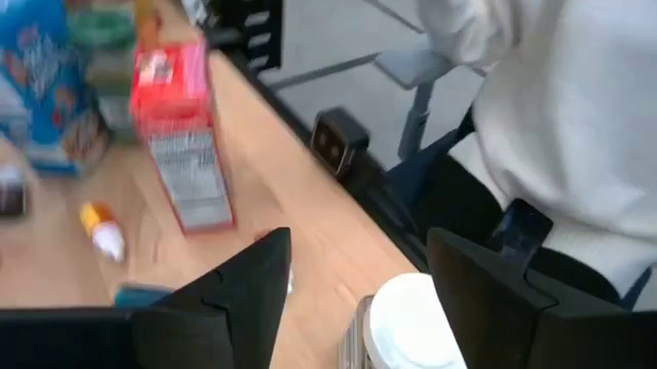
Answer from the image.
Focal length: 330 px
estimated depth of the white-lidded jar near (411, 328) - 13 centimeters
the white-lidded jar near (411, 328) distance from point (351, 263) - 13 centimeters
depth of point (327, 242) - 27 centimeters
distance between point (327, 242) and point (591, 36) - 36 centimeters
point (454, 312) camera distance - 9 centimeters
distance camera to point (351, 263) - 26 centimeters
distance from camera to point (591, 36) - 36 centimeters
nearer item, point (76, 294) vs point (161, 238) - Point (76, 294)
